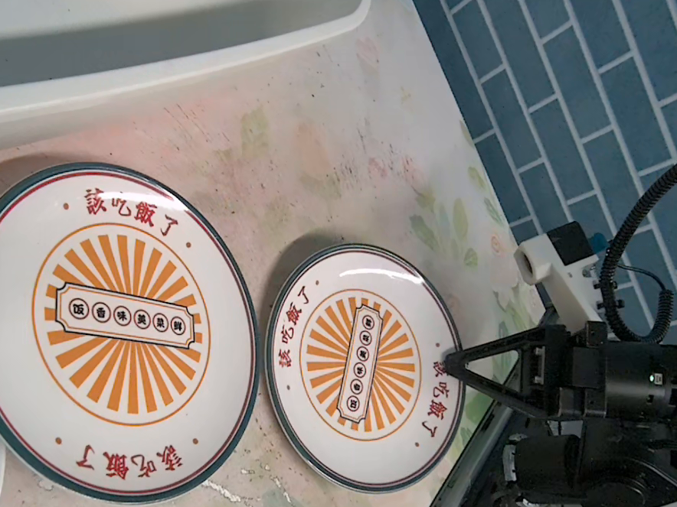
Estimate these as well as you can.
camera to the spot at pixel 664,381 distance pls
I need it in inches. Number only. 15.3
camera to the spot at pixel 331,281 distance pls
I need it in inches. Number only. 16.6
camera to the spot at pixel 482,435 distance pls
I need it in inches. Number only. 21.4
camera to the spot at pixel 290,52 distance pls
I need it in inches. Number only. 13.1
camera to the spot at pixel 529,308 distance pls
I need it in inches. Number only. 28.0
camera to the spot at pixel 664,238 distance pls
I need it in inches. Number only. 28.3
